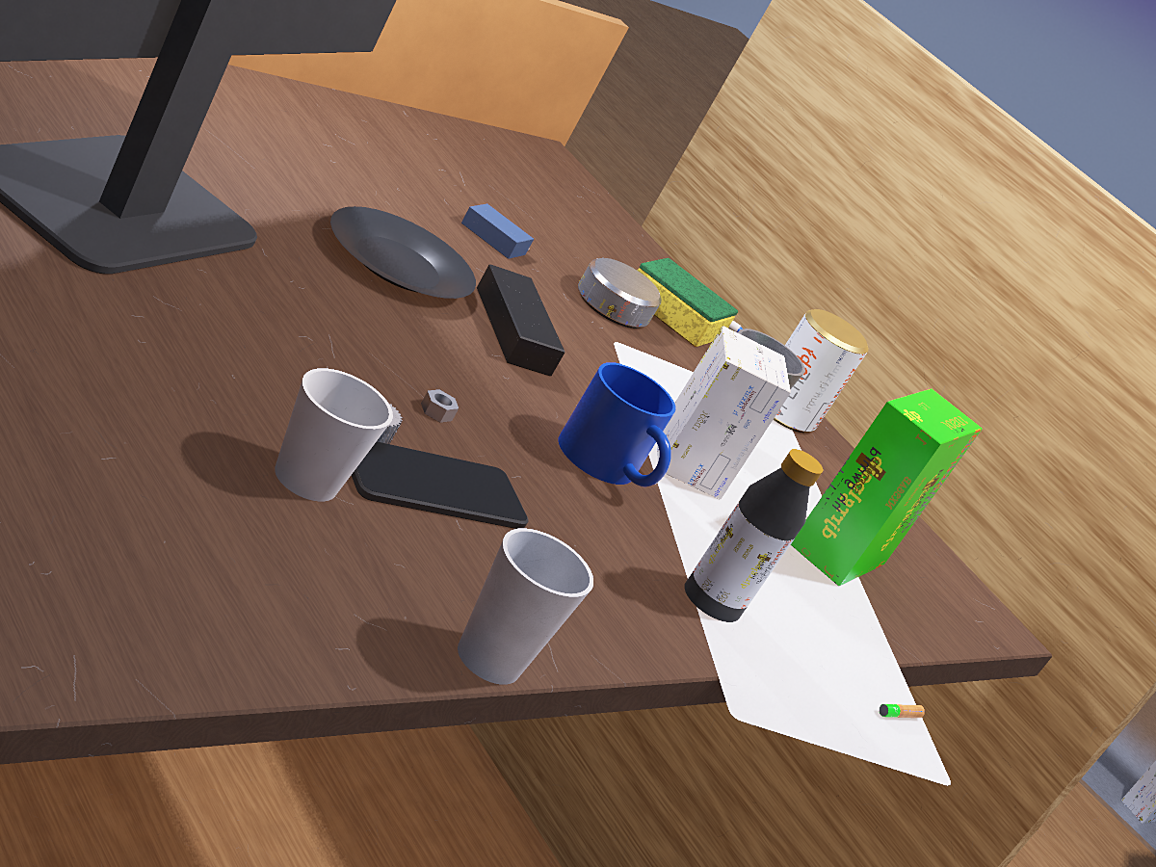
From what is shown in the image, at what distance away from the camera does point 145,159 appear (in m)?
1.377

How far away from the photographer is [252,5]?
4.469ft

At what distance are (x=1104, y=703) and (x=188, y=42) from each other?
1.165m

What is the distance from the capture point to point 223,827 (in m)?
2.168

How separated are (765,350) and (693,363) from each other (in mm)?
238

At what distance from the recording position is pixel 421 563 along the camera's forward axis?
4.001 ft

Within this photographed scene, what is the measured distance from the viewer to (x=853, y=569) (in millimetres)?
1511

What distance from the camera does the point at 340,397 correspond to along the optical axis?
1235 millimetres

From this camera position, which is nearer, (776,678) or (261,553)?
(261,553)

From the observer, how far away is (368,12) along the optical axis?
1.565m

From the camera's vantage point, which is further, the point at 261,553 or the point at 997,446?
the point at 997,446

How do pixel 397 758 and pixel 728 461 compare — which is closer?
pixel 728 461

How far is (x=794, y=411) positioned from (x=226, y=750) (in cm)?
99.0

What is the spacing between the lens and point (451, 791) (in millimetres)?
2440

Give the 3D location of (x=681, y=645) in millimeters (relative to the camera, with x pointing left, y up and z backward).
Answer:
(-79, -162, -1300)

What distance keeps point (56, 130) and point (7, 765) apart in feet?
3.017

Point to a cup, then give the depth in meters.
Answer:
[522, 604], 1.104 meters

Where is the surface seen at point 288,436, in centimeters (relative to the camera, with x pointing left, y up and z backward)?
(20.5, -0.2, -120.4)

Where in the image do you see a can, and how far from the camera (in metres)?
[824,365], 1.712 metres
